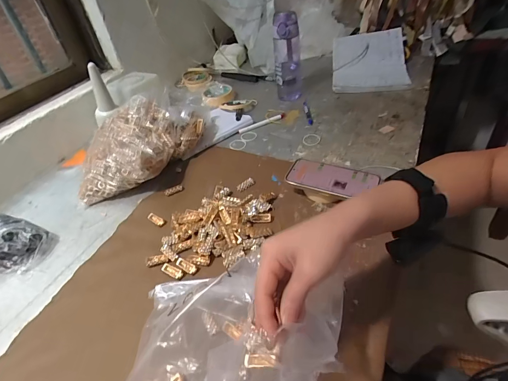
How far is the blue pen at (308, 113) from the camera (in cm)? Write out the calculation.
Edge pixels: (304, 101), (311, 125)
Real size across the line of sight ≈ 6.4 cm
Apparent size = √((311 − 304)² + (125 − 101)²) = 25 px
Focal length ≈ 320 px
Depth = focal length × real size ÷ apparent size = 320 × 6.4 ÷ 25 = 81.9 cm
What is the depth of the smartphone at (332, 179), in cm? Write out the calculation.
Edge pixels: (291, 167), (378, 185)
Real size across the line of sight ≈ 15.7 cm
Apparent size = √((378 − 291)² + (185 − 167)²) = 89 px
Depth = focal length × real size ÷ apparent size = 320 × 15.7 ÷ 89 = 56.4 cm
